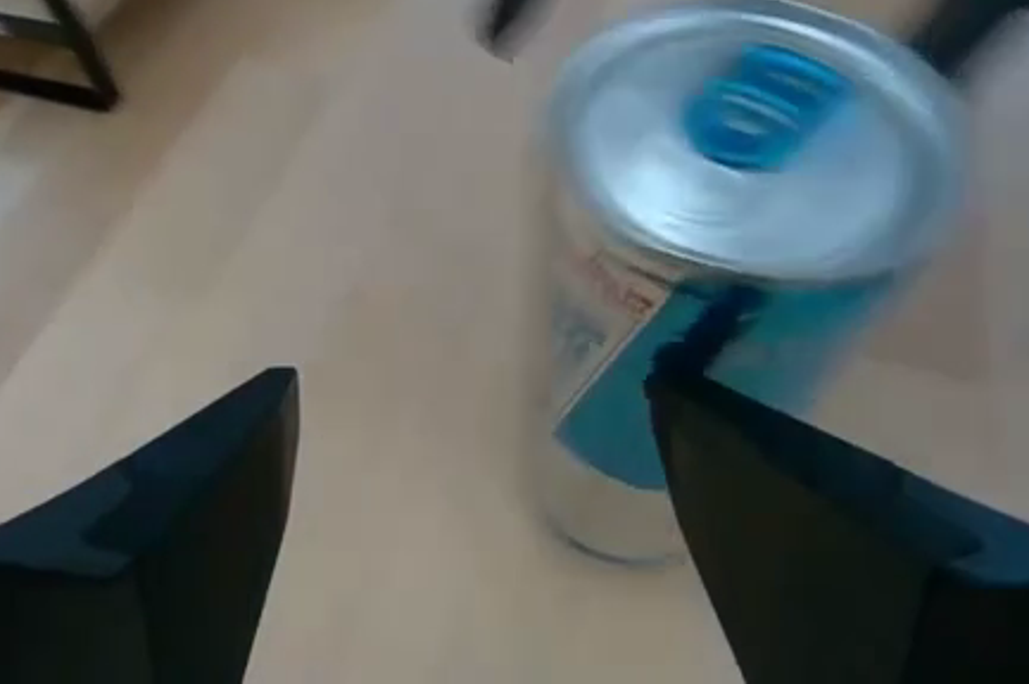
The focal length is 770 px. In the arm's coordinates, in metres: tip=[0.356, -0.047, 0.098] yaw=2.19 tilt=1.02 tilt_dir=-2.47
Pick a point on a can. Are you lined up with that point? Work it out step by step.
Can: pixel (745, 236)
Going straight down, the gripper lands at: (482, 600)
Gap right in the image ~ 0.034 m
Gap up in the image ~ 0.008 m
Image right, in the arm's axes = (cos(yaw), sin(yaw)) = (cos(2.19), sin(2.19)) = (-0.580, 0.814)
Image up, in the arm's axes = (-sin(yaw), cos(yaw)) = (-0.814, -0.580)
Move = gap right * image right + gap up * image up = 0.034 * (-0.580, 0.814) + 0.008 * (-0.814, -0.580) = (-0.026, 0.023) m
Goal = tip + move = (0.356, -0.047) + (-0.026, 0.023) = (0.330, -0.024) m
Length of the move = sqrt((-0.026)**2 + 0.023**2) = 0.035 m
Lined up (within 0.02 m)? 0.035 >= 0.02, so no
